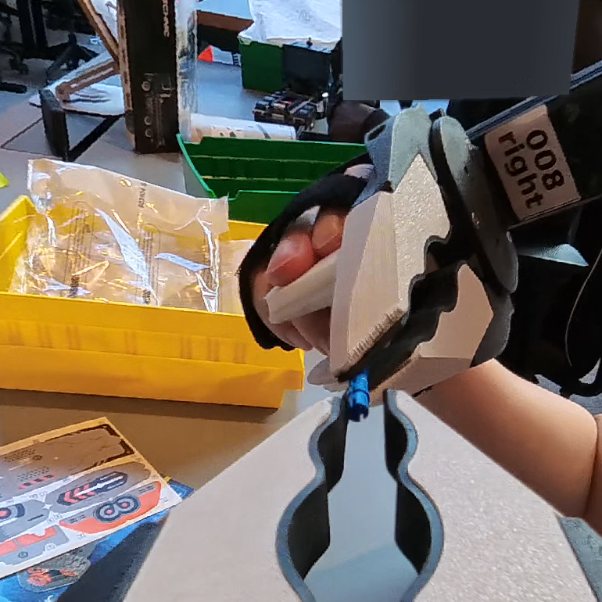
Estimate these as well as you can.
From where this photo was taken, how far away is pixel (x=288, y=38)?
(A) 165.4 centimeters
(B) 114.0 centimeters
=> A
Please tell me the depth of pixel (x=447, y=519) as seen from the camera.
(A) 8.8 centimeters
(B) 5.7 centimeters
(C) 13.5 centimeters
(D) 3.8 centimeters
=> A
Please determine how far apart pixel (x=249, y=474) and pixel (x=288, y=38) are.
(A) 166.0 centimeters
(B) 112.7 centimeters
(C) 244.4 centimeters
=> A
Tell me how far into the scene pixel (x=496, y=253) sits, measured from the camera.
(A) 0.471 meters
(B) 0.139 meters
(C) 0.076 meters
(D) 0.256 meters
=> D
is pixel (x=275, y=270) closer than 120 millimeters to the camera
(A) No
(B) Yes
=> A
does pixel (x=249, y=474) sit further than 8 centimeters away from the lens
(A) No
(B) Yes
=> B
